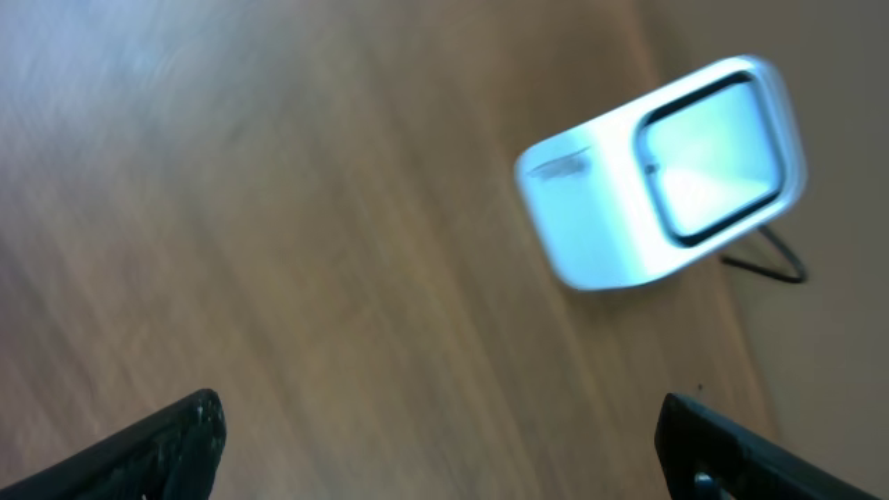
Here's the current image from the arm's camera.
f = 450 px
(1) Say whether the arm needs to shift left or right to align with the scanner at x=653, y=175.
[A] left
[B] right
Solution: B
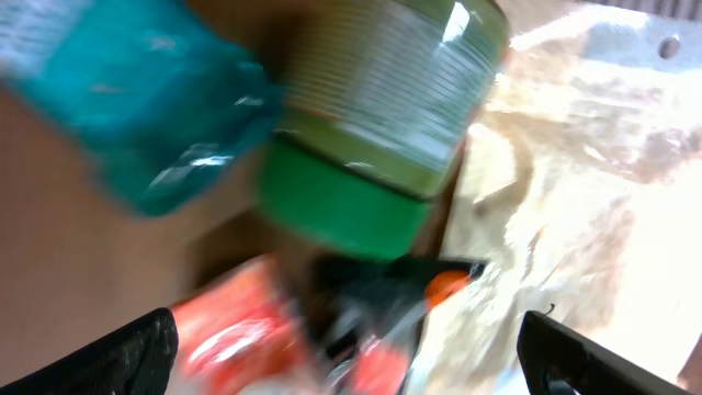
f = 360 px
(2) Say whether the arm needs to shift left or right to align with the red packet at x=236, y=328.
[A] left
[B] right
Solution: A
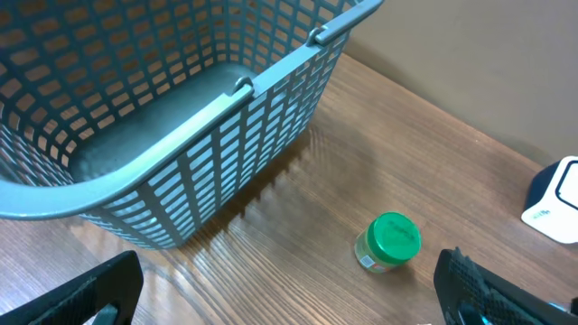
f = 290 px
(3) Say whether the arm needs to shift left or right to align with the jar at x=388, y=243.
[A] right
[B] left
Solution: A
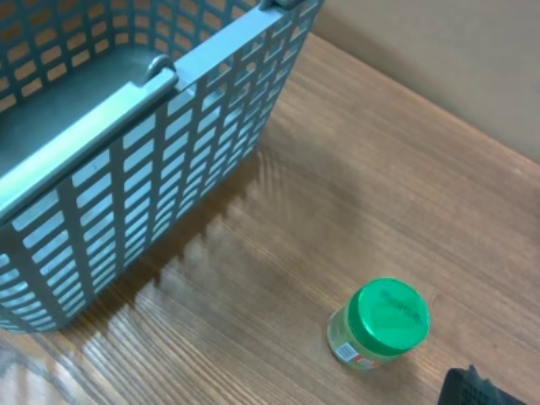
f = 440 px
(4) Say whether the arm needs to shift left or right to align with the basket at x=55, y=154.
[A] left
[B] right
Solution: A
